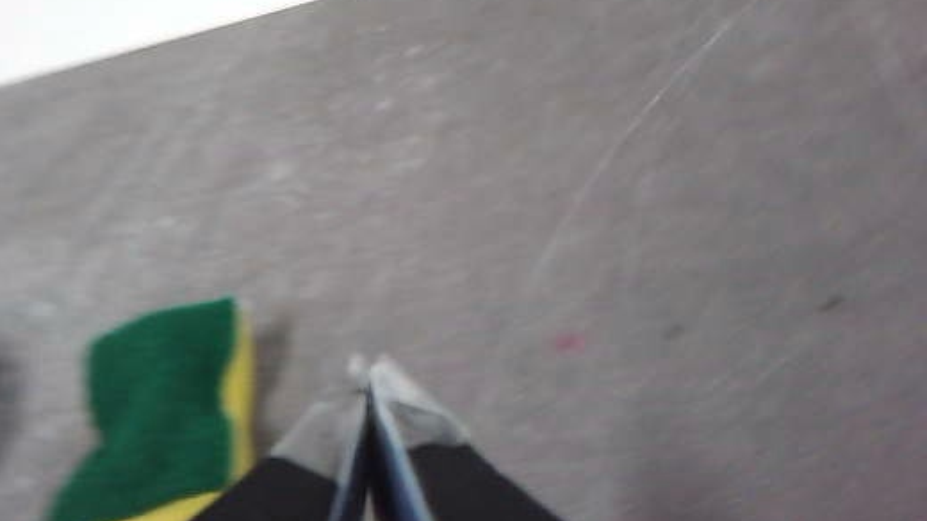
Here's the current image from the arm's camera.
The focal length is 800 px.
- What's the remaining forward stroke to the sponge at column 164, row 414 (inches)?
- Roughly 5.2 in.
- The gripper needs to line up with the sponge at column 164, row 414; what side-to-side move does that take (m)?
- Roughly 0.074 m left for the sponge at column 164, row 414.
